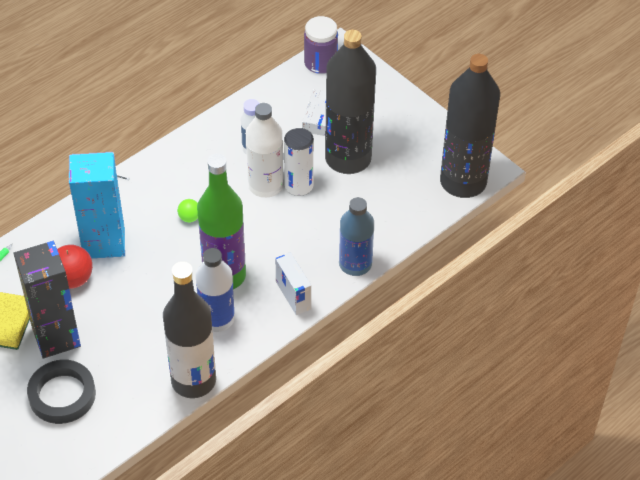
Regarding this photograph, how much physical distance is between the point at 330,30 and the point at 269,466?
3.525ft

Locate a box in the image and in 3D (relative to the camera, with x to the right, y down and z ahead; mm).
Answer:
(47, 298), at (-437, 94, 2374)

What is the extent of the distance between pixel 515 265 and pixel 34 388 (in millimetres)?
814

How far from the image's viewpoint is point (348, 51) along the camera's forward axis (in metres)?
2.545

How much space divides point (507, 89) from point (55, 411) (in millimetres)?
1755

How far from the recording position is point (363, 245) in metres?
2.540

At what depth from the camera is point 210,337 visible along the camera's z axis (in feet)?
7.713

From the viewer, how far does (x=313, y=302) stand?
2.569 m

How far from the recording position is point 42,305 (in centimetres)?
238.3

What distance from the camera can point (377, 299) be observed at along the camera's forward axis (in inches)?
131.54

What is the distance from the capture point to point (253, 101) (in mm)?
2704

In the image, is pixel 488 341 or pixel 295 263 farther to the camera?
pixel 295 263

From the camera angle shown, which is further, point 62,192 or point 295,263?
point 62,192

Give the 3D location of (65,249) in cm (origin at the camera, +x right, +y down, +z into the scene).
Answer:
(-43.8, 1.6, 254.8)

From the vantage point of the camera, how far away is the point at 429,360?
2216 millimetres

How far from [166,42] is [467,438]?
167.9 centimetres

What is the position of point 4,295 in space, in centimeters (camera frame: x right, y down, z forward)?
(-54.1, 9.5, 254.1)

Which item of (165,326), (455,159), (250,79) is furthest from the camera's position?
(250,79)
